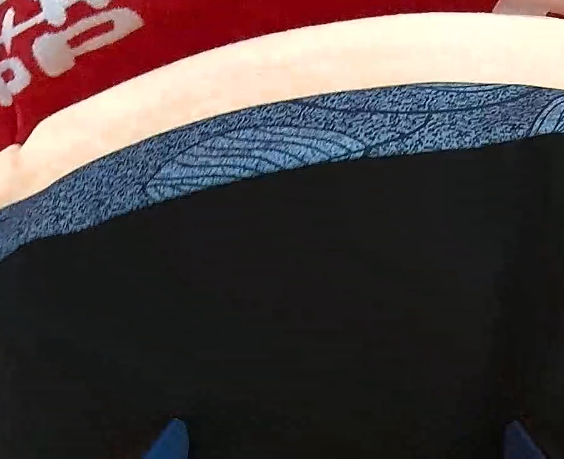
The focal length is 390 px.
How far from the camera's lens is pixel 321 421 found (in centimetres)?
9.8

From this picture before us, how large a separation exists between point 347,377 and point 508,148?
9.7cm

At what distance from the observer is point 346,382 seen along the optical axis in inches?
4.01

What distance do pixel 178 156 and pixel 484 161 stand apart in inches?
4.17

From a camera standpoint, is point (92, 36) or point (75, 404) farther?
point (92, 36)

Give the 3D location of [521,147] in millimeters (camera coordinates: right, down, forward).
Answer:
(83, -33, 118)

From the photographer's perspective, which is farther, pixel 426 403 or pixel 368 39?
pixel 368 39

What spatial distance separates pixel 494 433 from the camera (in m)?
0.086

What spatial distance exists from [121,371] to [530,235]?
0.144 metres

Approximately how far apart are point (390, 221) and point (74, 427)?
0.435 feet

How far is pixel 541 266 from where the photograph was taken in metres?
0.102

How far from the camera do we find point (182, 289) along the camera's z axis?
0.124m

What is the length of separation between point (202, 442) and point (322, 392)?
1.59 inches

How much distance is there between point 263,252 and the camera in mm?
123

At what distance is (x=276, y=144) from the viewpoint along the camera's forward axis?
0.129 metres

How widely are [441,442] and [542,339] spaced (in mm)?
44

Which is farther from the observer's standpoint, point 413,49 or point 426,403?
point 413,49

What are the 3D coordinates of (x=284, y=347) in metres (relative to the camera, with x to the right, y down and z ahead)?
(0.000, 0.034, 0.110)

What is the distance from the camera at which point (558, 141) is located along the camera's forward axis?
0.115 metres

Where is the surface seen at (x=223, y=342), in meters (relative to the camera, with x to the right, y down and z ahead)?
(-0.019, 0.034, 0.115)

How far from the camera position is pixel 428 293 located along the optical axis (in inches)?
4.24
